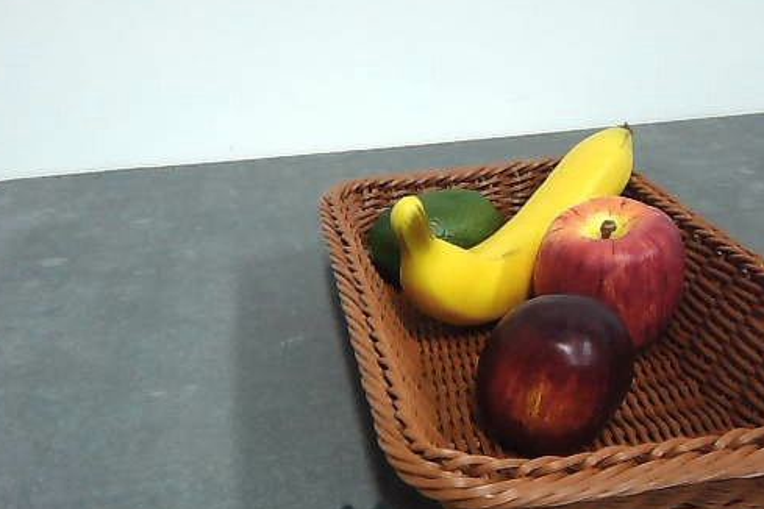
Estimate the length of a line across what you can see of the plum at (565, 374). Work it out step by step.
Real size ~ 6.0 cm
Edge pixels: (477, 374), (631, 374)
Size in pixels = 631 - 477 = 154 px
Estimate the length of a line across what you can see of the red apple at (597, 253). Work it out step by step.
Real size ~ 6.7 cm
Edge pixels: (548, 229), (680, 294)
Size in pixels = sqrt((680 - 548)**2 + (294 - 229)**2) = 147 px
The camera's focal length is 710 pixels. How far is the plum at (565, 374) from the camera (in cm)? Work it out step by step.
Distance = focal length * real size / size in pixels = 710 * 6.0 / 154 = 27.7 cm
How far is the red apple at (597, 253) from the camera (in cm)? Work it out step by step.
Distance = focal length * real size / size in pixels = 710 * 6.7 / 147 = 32.4 cm
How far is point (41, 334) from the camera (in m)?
0.420
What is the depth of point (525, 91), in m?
0.703
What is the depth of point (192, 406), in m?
0.353
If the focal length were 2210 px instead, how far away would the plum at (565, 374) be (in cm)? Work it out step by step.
Distance = focal length * real size / size in pixels = 2210 * 6.0 / 154 = 86.1 cm
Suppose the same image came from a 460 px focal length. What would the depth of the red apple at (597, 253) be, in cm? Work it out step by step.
Distance = focal length * real size / size in pixels = 460 * 6.7 / 147 = 21.0 cm
